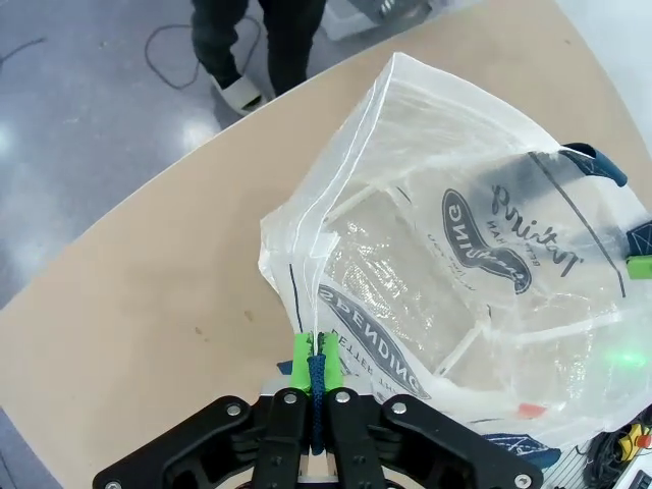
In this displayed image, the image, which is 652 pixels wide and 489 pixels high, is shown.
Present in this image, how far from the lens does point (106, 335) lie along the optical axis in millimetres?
361

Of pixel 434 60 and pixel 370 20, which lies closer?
pixel 434 60

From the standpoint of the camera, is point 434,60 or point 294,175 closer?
point 294,175

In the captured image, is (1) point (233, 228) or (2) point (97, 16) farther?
(2) point (97, 16)

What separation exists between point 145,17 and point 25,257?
1097 millimetres

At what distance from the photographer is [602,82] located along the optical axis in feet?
1.799

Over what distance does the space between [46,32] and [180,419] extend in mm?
1820

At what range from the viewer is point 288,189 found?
0.409 metres

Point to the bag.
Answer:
(458,255)

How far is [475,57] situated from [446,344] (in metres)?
0.418

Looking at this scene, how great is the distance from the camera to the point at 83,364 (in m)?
0.353

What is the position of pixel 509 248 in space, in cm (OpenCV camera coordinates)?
(16.2, -0.1, 29.9)

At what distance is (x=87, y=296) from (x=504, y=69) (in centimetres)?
66.3

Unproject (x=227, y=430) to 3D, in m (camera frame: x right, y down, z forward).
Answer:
(-0.027, 0.049, 0.089)

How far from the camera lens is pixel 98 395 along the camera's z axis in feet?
1.159

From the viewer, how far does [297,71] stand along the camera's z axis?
107.3 cm

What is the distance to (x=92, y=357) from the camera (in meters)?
0.356

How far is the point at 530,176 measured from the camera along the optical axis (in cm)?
23.1
